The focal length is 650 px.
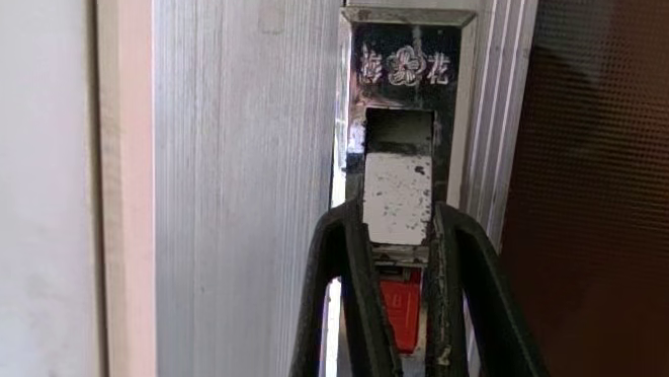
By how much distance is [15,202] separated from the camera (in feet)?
1.339

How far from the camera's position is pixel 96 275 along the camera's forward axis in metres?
0.413

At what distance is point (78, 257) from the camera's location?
16.19 inches

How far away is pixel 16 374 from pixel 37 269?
0.260ft

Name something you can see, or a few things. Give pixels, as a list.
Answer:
- chrome latch plate (407, 62)

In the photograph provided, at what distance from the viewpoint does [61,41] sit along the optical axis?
1.257ft

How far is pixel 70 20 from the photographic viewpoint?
1.245 ft

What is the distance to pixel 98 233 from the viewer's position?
40.7 cm

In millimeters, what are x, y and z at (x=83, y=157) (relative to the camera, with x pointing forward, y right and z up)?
(397, -151, 18)

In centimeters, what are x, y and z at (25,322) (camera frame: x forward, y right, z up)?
(42.4, -20.2, -8.8)

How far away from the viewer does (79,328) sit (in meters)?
0.421

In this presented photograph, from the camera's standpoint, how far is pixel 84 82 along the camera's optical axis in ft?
1.271
